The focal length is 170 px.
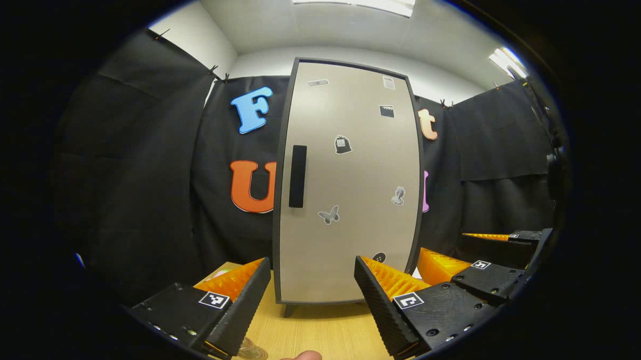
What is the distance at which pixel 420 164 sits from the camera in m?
0.40

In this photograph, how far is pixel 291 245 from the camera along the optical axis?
0.36 meters

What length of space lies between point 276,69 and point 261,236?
1234 millimetres

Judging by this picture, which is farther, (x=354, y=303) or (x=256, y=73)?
(x=256, y=73)

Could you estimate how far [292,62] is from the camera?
96.4cm

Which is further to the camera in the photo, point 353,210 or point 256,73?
point 256,73

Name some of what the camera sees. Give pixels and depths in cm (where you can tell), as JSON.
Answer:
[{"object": "tall beige cabinet door", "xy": [349, 182], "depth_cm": 38.6}, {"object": "clear round coaster", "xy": [252, 353]}]

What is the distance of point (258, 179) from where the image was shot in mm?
813

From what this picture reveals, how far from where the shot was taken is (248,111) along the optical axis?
2.881ft

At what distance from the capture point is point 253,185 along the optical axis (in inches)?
31.73

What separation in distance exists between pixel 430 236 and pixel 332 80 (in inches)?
43.35

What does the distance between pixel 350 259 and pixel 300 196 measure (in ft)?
0.70

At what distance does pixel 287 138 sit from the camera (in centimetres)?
38.6

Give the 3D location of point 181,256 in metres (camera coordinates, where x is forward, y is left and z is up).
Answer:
(0.596, 0.739, -0.457)

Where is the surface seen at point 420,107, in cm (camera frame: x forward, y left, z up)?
(95.3, -70.3, 58.2)

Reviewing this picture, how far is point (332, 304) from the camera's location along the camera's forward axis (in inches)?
14.21

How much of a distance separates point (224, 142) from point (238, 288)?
952 mm

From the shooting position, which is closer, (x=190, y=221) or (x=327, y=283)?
(x=327, y=283)
